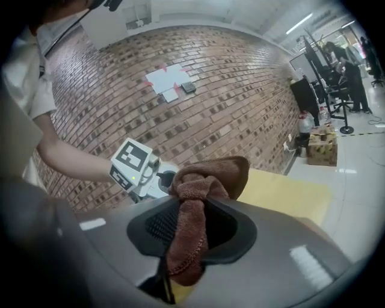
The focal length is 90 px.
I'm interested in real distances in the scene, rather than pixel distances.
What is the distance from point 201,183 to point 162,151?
0.52 meters

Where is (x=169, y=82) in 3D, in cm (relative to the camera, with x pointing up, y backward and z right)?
(51.1, -58.0, -17.5)

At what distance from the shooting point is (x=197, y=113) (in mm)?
630

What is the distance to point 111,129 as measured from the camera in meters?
0.50

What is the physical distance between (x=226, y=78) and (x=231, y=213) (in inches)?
39.70

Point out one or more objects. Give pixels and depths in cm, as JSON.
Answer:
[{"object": "brown cloth", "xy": [208, 175], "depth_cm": 11.4}]

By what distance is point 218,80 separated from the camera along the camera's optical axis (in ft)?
2.20

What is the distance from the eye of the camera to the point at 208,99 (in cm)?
64.7

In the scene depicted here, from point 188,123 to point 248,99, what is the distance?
66.5 cm

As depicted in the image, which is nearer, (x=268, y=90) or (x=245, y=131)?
(x=245, y=131)

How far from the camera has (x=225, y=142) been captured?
67.8 cm

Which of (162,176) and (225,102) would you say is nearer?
(162,176)

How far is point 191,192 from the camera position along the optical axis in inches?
3.81

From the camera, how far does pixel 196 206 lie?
90 millimetres

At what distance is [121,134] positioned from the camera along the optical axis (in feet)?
1.70

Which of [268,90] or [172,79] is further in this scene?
[268,90]

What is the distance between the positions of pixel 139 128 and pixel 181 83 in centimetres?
45.5

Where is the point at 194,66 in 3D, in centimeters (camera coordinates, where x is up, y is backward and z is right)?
(73.2, -62.3, 1.7)
